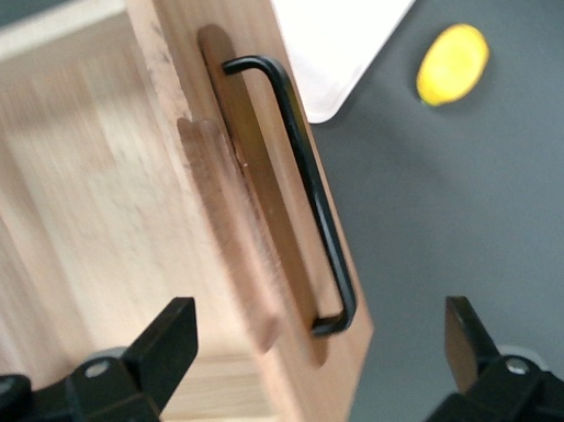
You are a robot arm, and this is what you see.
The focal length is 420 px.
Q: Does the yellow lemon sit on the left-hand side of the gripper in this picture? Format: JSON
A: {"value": false}
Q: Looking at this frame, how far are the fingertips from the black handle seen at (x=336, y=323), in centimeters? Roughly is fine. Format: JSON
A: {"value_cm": 10}
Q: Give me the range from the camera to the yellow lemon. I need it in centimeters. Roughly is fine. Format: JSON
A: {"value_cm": 41}
